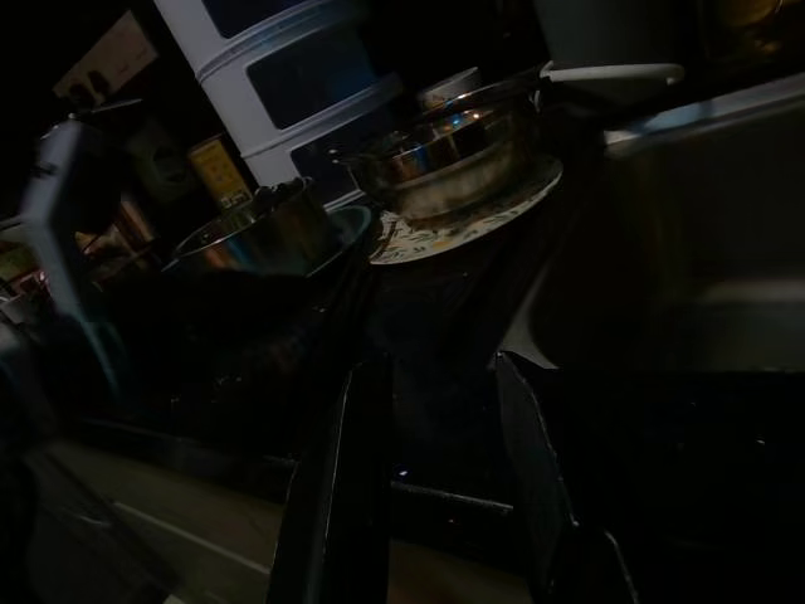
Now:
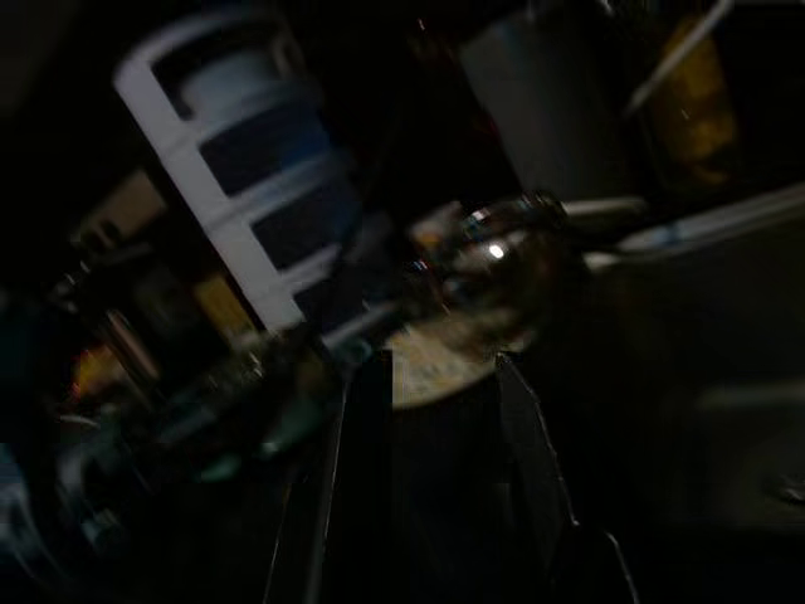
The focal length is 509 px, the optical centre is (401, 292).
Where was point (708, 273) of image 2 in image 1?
[737, 157]
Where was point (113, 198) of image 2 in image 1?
[101, 45]
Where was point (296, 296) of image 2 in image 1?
[293, 155]
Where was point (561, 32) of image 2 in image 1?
out of view
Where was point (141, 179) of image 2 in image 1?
[130, 23]
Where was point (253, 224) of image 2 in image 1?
[251, 71]
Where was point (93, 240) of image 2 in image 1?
[81, 94]
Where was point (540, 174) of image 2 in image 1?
[570, 32]
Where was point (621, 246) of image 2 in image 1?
[650, 125]
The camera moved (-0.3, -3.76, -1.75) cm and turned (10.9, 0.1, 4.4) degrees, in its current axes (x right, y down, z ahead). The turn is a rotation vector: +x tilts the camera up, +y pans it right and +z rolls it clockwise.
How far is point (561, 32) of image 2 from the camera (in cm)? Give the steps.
Same point in image 1: out of view, so can't triangulate
Depth ~ 48.2 cm
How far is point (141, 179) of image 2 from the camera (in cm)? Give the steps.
Same point in image 1: (130, 23)
Lens distortion: small
Corrected for the turn = (130, 23) rotated by (-10.9, -0.1, -4.4) degrees = (134, 156)
Parallax in y = 156 - 179 = -23 px
Pixels from centre = 156 - 292 = -136 px
Depth = (focal length * move down - pixels from centre * move ahead) / parallax = (509 * (-3.76) - (-136) * (-1.75)) / (-23) = (-1913.84 - 238) / (-23) = -2151.84 / (-23) = 93.6 cm
